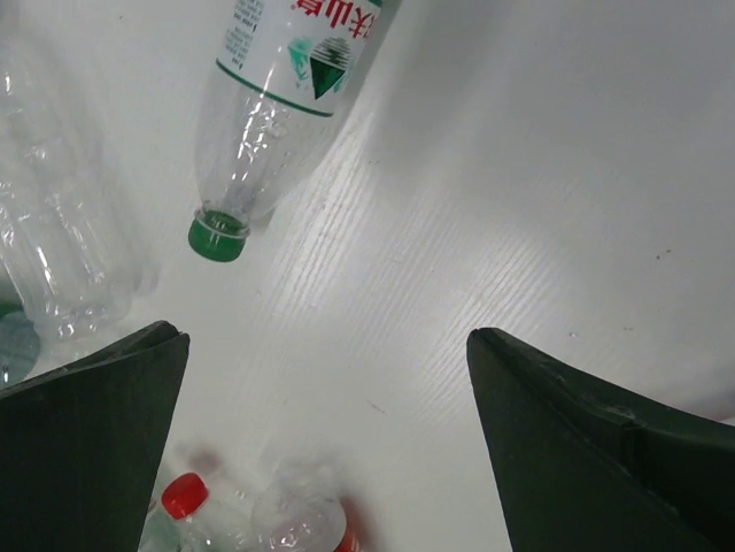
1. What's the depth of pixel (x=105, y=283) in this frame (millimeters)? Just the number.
328
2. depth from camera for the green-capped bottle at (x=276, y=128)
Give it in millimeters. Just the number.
228
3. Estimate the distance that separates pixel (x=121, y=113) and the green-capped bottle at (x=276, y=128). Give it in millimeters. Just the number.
133
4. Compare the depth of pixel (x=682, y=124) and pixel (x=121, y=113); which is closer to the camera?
pixel (x=682, y=124)
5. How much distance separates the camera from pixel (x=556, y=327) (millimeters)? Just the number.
306
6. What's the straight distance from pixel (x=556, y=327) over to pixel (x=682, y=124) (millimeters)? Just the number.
125
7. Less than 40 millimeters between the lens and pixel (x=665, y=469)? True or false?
false
